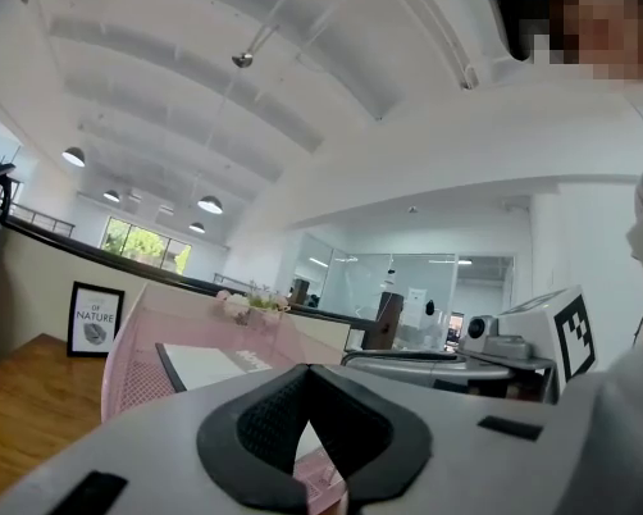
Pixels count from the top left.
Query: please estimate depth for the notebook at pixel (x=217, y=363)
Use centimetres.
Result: about 18.9 centimetres
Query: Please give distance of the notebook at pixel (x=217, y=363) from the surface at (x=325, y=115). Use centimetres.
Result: about 343.6 centimetres
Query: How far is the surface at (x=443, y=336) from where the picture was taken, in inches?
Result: about 105.5 inches
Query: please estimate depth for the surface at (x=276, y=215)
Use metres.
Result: about 3.835 metres
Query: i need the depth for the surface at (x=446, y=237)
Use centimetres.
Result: about 310.7 centimetres
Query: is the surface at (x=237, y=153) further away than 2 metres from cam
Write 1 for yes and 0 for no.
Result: 1
